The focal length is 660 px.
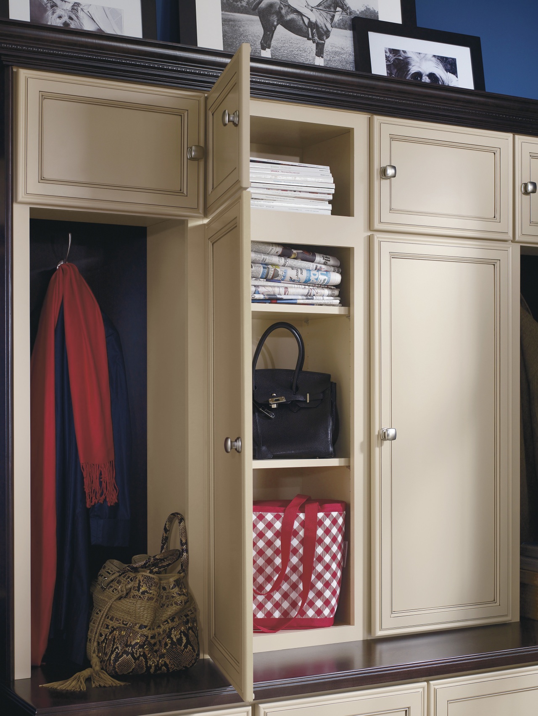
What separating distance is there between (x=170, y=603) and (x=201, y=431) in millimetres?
505

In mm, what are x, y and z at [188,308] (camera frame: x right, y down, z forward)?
(-244, -152, 2004)

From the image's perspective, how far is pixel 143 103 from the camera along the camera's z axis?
6.33 feet

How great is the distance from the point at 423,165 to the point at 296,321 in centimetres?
68

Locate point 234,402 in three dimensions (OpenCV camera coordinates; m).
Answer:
(-0.09, 0.11, 1.71)

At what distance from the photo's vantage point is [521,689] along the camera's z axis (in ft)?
6.72

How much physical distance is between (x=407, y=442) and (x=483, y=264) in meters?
0.67

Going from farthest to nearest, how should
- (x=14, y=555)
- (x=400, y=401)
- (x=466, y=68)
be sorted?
(x=466, y=68), (x=400, y=401), (x=14, y=555)

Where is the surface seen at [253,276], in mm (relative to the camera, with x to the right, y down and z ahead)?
(-47, -252, 2021)

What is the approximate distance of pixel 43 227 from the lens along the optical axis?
220cm

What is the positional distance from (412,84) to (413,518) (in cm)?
140

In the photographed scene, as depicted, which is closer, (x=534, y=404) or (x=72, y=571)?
(x=72, y=571)

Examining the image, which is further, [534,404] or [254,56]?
[534,404]

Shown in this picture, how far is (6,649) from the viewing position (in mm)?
1787

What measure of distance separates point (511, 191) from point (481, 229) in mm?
194

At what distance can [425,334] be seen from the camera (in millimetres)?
2166

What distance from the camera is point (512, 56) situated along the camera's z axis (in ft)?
9.23

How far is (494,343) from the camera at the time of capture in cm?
226

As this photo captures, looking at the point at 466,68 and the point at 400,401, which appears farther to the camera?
the point at 466,68

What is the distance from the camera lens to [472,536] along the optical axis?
2.21 metres

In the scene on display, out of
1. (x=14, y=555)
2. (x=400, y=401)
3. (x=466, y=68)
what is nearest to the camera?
(x=14, y=555)

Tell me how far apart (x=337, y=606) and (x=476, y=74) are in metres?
2.09

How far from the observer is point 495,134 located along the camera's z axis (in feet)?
7.45
